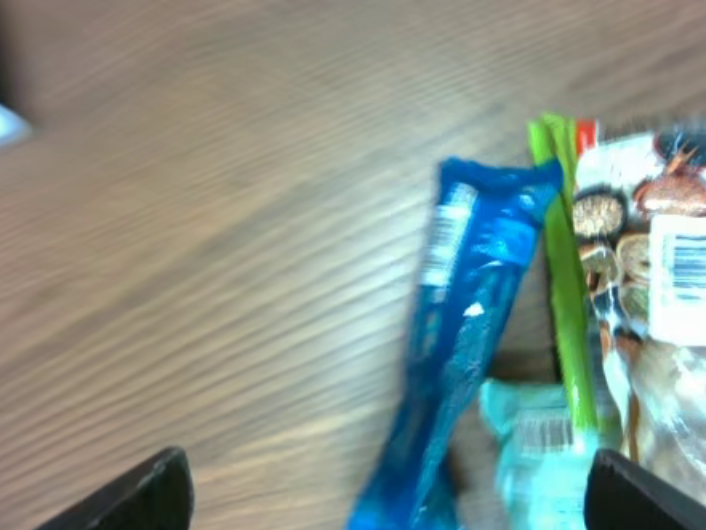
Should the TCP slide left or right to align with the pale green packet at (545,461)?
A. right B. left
A. right
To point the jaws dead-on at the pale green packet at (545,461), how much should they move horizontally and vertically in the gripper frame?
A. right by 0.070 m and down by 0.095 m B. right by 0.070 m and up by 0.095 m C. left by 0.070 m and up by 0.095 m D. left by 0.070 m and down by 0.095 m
A. right by 0.070 m and down by 0.095 m
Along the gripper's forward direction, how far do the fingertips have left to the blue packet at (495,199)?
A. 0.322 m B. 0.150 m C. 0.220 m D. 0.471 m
B. 0.150 m
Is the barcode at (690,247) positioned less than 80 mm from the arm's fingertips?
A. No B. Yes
A. No
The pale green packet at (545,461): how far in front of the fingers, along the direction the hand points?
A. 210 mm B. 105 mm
B. 105 mm
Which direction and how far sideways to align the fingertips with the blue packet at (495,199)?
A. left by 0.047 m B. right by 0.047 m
B. right by 0.047 m
